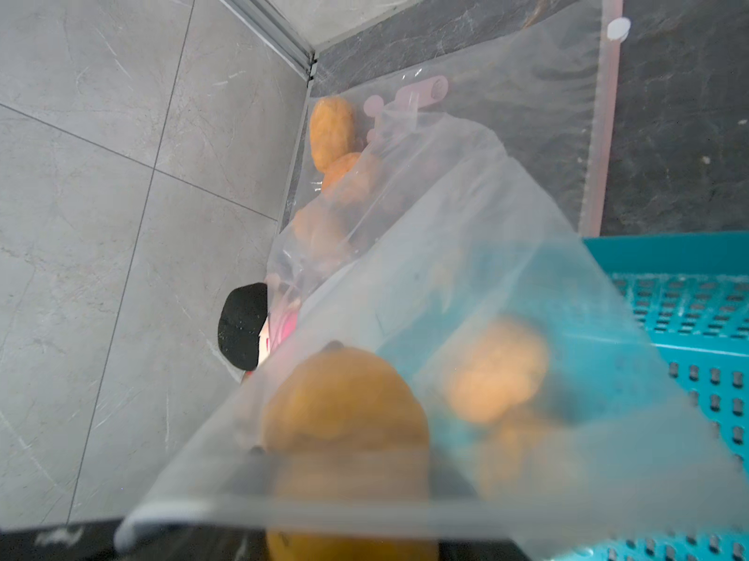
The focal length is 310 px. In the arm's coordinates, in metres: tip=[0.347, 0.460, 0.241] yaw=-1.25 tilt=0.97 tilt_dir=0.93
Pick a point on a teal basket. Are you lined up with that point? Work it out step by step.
Teal basket: at (721, 293)
Where the gripper would land, going straight down: (353, 460)
Gap right in the image ≈ 0.108 m
Gap up in the image ≈ 0.060 m
Image right, in the arm's axes = (cos(yaw), sin(yaw)) = (cos(-1.25), sin(-1.25)) = (0.315, -0.949)
Image up, in the arm's axes = (-sin(yaw), cos(yaw)) = (0.949, 0.315)
Move = gap right · image right + gap up · image up = 0.108 · (0.315, -0.949) + 0.060 · (0.949, 0.315) = (0.091, -0.084) m
New position = tip + move = (0.347, 0.460) + (0.091, -0.084) = (0.438, 0.376) m
Distance to move = √(0.091² + (-0.084)²) = 0.124 m
Lined up (within 0.02 m)? 0.124 ≥ 0.02, so no
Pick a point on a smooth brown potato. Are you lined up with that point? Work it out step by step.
Smooth brown potato: at (331, 127)
Where the gripper would land, going straight down: (353, 460)
Gap right in the image ≈ -0.167 m
Gap up in the image ≈ 0.305 m
Image right, in the arm's axes = (cos(yaw), sin(yaw)) = (cos(-1.25), sin(-1.25)) = (0.315, -0.949)
Image up, in the arm's axes = (-sin(yaw), cos(yaw)) = (0.949, 0.315)
Move = gap right · image right + gap up · image up = -0.167 · (0.315, -0.949) + 0.305 · (0.949, 0.315) = (0.237, 0.255) m
New position = tip + move = (0.347, 0.460) + (0.237, 0.255) = (0.584, 0.715) m
Distance to move = √(0.237² + 0.255²) = 0.348 m
Lined up (within 0.02 m)? 0.348 ≥ 0.02, so no
